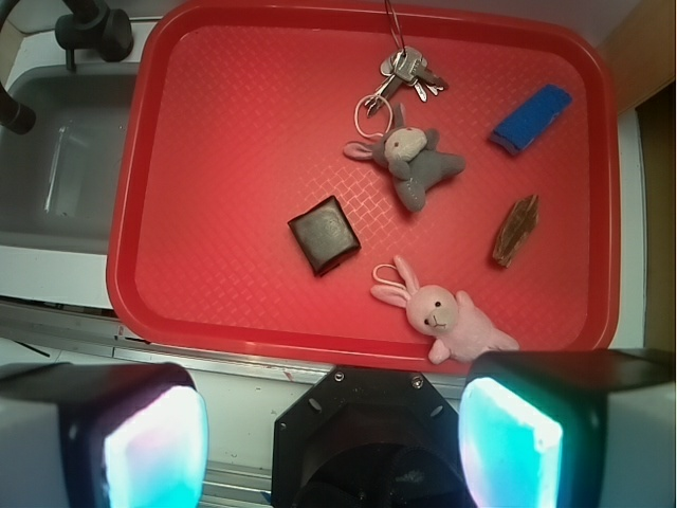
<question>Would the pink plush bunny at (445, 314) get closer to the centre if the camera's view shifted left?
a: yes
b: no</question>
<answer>b</answer>
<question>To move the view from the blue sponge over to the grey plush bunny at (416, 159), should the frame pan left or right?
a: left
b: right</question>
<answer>a</answer>
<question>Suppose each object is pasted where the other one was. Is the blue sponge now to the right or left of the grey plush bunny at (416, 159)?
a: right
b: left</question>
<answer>b</answer>
